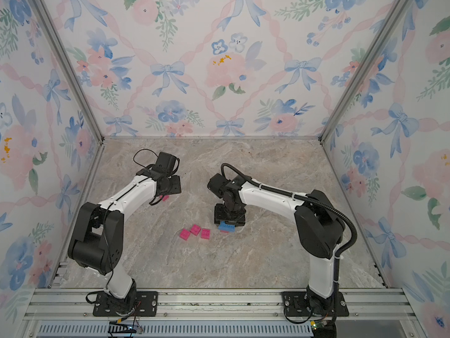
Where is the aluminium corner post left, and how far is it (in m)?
(95, 126), 1.183 m
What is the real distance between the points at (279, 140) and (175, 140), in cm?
54.5
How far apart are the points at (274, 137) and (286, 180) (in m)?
0.295
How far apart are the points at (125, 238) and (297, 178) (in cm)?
79.0
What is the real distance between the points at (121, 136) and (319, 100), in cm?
101.0
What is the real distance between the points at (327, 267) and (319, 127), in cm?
85.4
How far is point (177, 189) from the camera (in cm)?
86.0
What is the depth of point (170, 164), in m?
0.753
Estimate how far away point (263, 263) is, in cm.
84.3
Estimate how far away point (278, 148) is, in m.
1.191
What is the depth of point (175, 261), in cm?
84.5
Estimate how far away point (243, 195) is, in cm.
64.7
